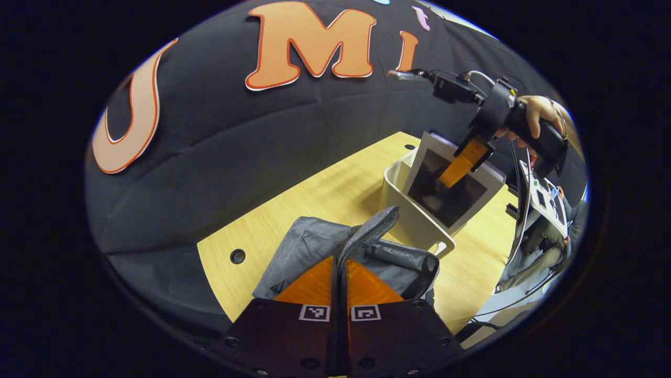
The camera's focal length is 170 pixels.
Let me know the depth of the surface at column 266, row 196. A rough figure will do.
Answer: about 0.52 meters
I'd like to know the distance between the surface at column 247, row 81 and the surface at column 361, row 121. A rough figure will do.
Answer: about 0.44 meters
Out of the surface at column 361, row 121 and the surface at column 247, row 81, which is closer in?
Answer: the surface at column 247, row 81
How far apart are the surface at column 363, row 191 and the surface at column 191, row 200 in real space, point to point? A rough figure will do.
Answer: about 0.54 meters
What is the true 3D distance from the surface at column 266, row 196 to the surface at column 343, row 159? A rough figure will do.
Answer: about 0.35 meters
